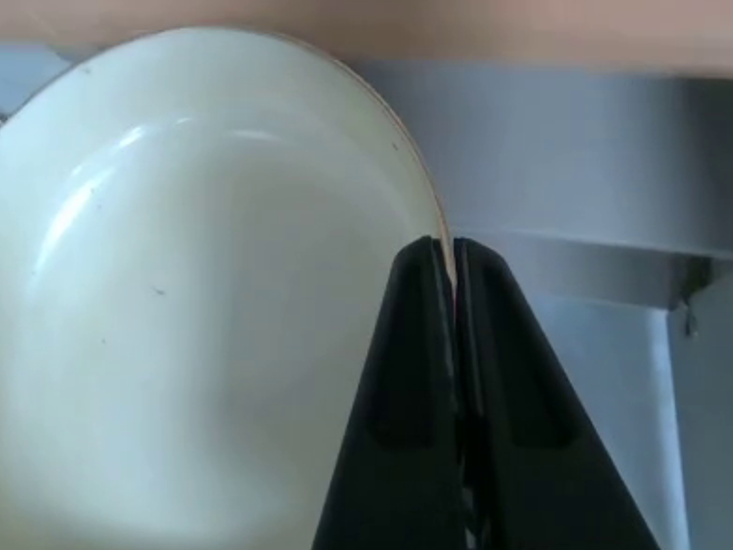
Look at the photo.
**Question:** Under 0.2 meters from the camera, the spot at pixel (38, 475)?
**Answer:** Yes.

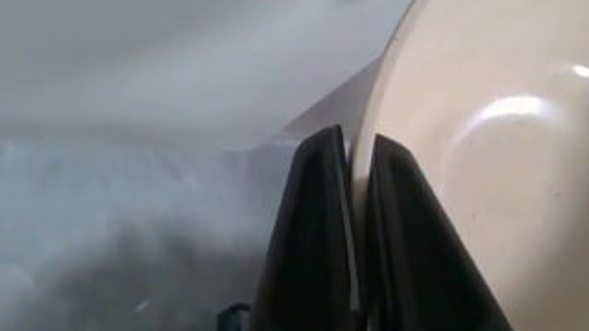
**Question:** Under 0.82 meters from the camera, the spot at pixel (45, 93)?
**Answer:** Yes.

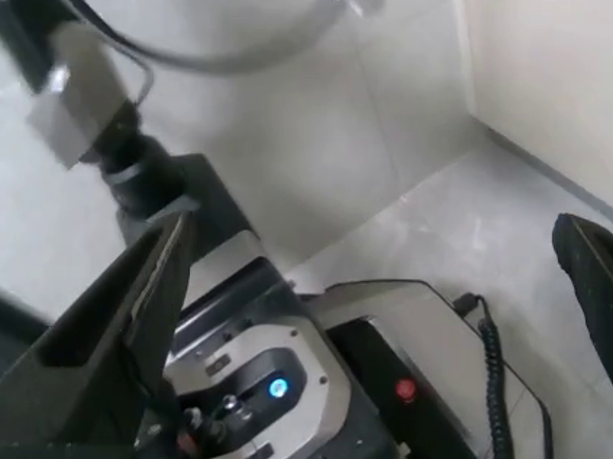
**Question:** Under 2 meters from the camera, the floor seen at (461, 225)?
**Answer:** Yes.

